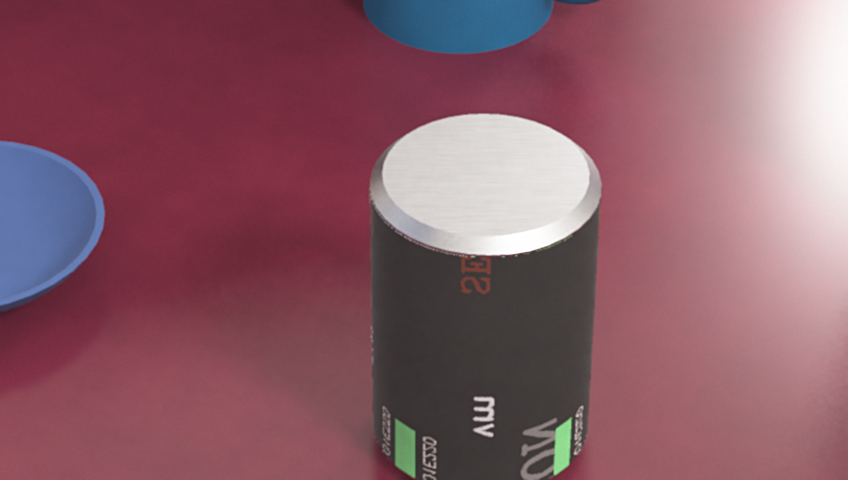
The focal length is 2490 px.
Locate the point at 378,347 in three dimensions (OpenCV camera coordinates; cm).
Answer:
(-1.5, 3.5, 82.1)

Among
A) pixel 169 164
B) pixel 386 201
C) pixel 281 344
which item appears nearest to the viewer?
pixel 386 201

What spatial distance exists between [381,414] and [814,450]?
0.150m

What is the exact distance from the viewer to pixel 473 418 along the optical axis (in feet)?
2.654

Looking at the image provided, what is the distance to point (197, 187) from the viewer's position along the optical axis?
0.973 m

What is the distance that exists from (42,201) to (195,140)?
0.076 metres

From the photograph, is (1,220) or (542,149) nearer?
(542,149)

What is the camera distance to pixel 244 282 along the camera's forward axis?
926 mm

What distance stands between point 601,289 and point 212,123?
0.606 ft

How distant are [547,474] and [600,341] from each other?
8.1 centimetres

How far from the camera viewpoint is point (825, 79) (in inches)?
40.65

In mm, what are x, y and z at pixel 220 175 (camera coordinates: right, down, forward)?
(-80, -25, 979)

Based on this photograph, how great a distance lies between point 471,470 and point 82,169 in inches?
9.52

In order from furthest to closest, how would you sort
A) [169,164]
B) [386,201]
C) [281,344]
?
1. [169,164]
2. [281,344]
3. [386,201]

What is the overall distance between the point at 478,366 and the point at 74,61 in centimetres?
31.8

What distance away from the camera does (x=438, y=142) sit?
0.808m

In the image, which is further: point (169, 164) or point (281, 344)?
point (169, 164)

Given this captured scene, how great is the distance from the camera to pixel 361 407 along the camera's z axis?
0.871 meters

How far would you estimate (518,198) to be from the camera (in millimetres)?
784

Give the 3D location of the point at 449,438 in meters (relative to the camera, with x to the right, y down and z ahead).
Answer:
(0.008, 0.065, 0.816)

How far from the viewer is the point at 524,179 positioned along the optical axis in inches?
31.17

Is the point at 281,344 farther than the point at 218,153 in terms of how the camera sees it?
No

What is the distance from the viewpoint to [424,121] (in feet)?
3.308
